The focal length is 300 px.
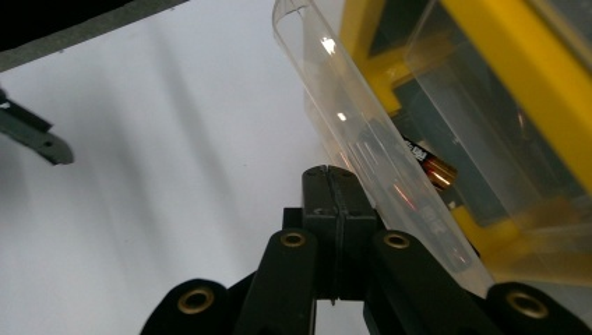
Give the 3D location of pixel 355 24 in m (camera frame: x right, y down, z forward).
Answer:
(0.026, -0.064, 0.135)

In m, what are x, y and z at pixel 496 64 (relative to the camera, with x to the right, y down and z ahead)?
(0.053, -0.027, 0.080)

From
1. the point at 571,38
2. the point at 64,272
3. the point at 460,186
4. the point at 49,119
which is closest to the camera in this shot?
the point at 571,38

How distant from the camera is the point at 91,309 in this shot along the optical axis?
257mm

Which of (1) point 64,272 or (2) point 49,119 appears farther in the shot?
(2) point 49,119

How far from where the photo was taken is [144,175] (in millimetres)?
289

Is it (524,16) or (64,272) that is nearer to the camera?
(524,16)

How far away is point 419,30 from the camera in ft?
0.521

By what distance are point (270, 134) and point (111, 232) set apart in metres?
0.172

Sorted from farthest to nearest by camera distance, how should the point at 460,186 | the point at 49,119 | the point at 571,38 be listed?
the point at 49,119, the point at 460,186, the point at 571,38

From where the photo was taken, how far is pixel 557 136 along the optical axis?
72 millimetres

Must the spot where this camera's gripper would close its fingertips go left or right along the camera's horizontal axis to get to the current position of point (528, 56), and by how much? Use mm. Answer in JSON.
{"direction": "right", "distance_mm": 47}

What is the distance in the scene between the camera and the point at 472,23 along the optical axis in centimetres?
8.2

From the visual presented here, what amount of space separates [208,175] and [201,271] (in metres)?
0.087

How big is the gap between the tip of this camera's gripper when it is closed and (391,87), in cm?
9.5

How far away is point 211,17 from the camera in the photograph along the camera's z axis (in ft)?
1.109

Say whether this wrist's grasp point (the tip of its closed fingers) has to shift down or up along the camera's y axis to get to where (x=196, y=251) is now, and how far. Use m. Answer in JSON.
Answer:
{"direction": "down", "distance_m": 0.069}

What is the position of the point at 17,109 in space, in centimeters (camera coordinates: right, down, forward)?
(-14.1, -2.9, 15.3)

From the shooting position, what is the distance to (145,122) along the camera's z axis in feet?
0.998

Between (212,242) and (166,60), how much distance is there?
19.9cm

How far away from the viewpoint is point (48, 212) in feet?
0.919

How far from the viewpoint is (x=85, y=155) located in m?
0.296

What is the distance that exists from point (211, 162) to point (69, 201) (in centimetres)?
13.7

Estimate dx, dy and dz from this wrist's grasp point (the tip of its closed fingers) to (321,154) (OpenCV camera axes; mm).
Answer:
(16, -19, 180)

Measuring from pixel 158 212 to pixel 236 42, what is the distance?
0.195 metres

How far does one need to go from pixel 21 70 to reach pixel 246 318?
1.350 ft

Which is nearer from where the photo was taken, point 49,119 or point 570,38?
point 570,38
